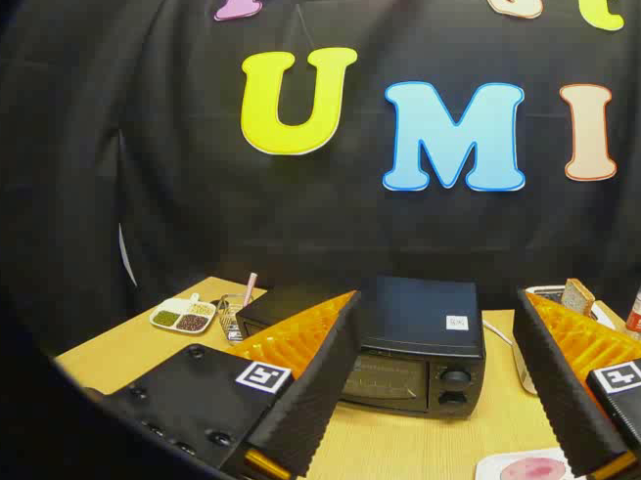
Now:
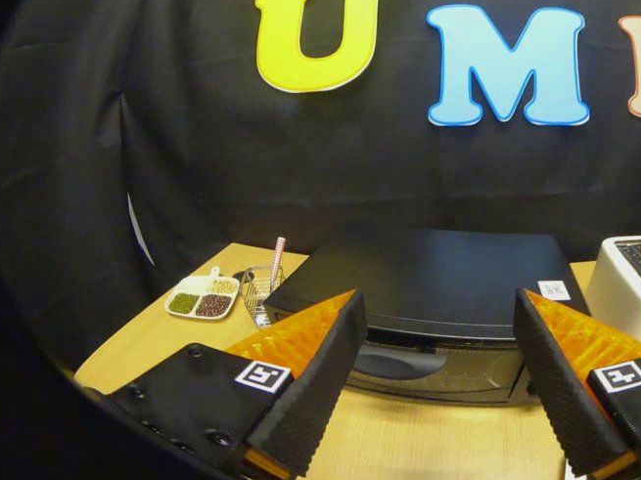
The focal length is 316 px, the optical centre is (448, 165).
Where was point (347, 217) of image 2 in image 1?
[311, 262]
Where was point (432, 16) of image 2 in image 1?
[389, 92]
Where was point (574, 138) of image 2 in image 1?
[512, 201]
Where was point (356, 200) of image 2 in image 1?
[319, 249]
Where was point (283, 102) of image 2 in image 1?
[261, 159]
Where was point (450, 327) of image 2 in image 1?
[369, 344]
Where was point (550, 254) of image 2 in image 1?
[466, 299]
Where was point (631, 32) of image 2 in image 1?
[571, 101]
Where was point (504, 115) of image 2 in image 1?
[448, 183]
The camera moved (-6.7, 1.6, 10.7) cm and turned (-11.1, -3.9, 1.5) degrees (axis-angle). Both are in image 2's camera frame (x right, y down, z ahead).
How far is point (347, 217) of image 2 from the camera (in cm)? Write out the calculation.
Same point in image 1: (311, 262)
Lens distortion: too large to triangulate
Estimated depth ≈ 65.1 cm
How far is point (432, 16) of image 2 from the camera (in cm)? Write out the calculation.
Same point in image 1: (389, 92)
Lens distortion: too large to triangulate
Estimated depth ≈ 58.0 cm
